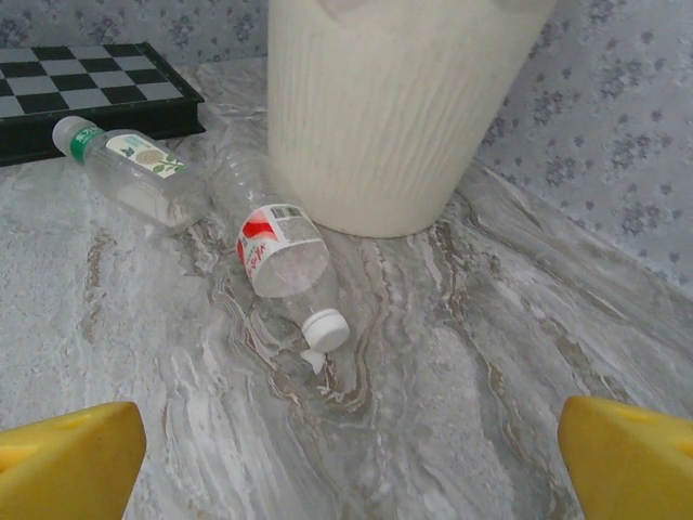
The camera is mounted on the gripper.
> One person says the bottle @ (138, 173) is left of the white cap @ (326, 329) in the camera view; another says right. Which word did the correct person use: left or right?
Left.
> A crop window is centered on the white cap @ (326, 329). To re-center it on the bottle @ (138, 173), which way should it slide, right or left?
Left.
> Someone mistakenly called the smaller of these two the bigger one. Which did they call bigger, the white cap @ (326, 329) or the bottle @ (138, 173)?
The white cap.
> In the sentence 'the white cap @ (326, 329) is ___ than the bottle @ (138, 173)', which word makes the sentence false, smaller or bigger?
Bigger.
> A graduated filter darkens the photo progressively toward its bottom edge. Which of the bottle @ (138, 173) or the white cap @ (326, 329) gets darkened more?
The white cap.
